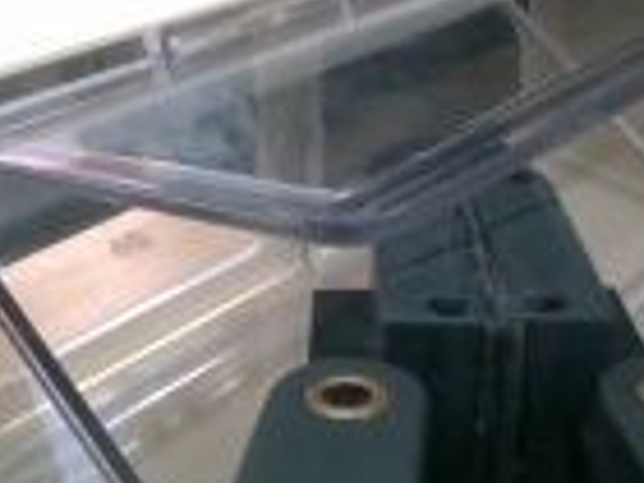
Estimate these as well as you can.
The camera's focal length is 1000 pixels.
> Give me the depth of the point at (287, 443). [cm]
6.8 cm
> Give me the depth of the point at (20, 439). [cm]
16.1 cm
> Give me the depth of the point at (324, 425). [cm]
7.0 cm
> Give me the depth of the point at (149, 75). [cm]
16.5 cm
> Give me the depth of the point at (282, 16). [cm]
18.5 cm
